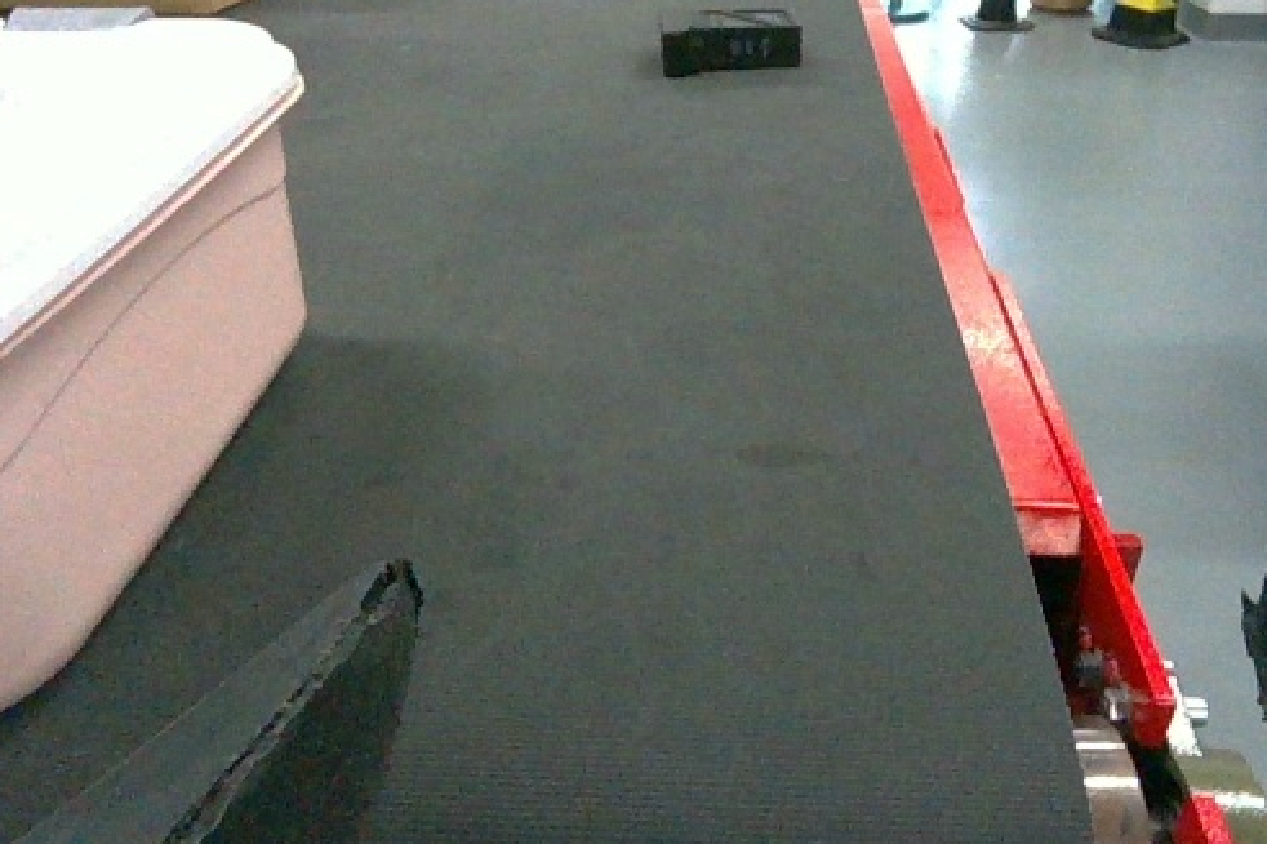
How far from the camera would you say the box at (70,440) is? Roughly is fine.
approximately 337 mm
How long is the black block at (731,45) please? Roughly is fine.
approximately 135 mm
